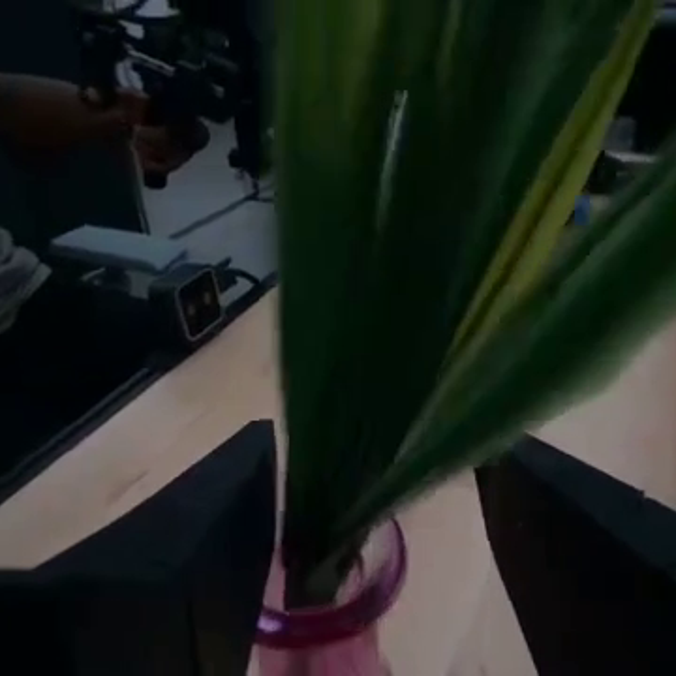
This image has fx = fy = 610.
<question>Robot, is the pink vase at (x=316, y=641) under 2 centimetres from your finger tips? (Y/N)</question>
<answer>N</answer>
